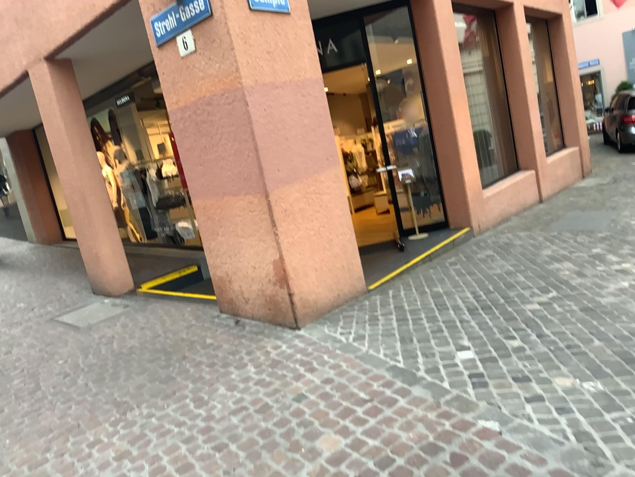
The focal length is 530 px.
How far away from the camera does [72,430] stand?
3129 mm

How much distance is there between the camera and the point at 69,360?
4.25 m

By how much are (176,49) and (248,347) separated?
234 cm

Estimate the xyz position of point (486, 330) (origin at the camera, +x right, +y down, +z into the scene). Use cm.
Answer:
(114, 60, 347)

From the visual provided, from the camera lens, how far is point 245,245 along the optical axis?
4180 mm

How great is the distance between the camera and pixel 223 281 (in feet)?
14.8

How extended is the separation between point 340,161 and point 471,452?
2.92 meters

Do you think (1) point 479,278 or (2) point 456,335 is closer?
(2) point 456,335

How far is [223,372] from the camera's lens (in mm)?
3508

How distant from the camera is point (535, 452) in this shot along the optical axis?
214 centimetres

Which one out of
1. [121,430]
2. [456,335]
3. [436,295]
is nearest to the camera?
[121,430]

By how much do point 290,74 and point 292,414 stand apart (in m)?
2.60

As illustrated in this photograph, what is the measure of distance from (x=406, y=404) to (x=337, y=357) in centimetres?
80

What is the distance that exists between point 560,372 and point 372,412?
1.00 m

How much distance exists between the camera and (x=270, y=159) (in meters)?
3.95

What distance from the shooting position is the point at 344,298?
4.50 metres

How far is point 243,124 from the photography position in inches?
151

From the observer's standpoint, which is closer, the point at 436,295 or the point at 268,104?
the point at 268,104

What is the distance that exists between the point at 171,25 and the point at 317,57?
3.99 ft

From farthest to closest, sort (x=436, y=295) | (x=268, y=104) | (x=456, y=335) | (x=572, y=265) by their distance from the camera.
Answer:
(x=572, y=265), (x=436, y=295), (x=268, y=104), (x=456, y=335)

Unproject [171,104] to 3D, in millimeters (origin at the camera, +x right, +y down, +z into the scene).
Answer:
(-1147, -1094, 4344)

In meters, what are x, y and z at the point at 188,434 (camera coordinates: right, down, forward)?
(-0.65, 1.04, 2.82)

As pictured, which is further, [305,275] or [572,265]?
[572,265]
